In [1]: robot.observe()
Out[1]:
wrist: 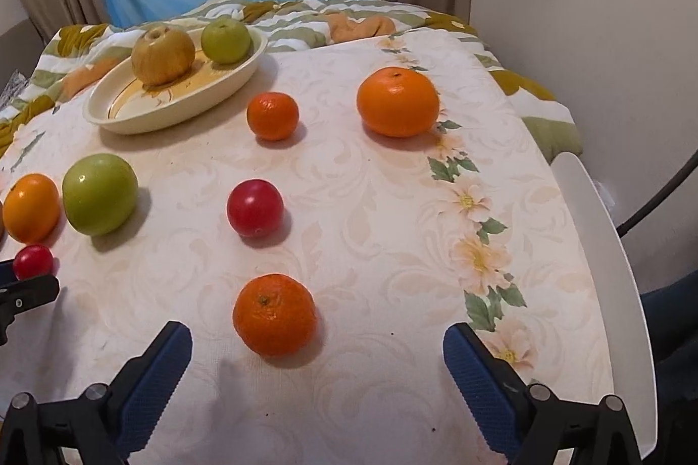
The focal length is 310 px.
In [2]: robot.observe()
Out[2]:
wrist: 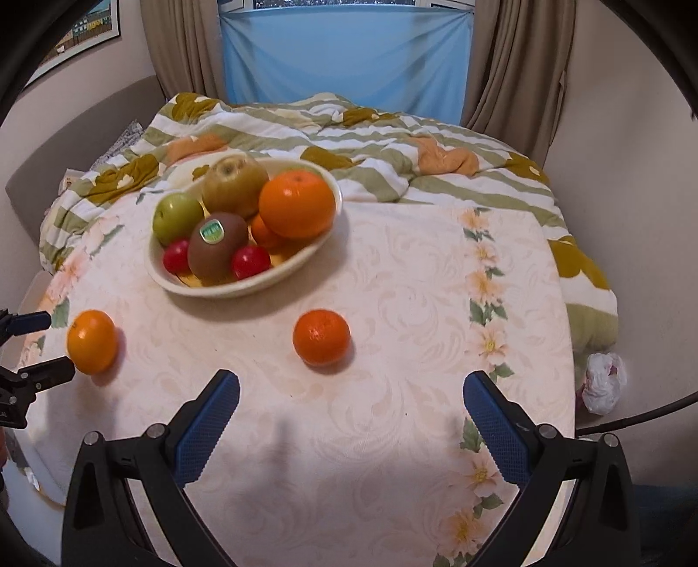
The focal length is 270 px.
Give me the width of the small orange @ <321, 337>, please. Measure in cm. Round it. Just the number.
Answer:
4
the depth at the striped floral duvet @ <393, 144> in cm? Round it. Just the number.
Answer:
65
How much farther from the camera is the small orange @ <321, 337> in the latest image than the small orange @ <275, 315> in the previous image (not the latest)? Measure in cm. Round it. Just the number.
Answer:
4
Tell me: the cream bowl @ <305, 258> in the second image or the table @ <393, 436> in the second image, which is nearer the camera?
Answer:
table
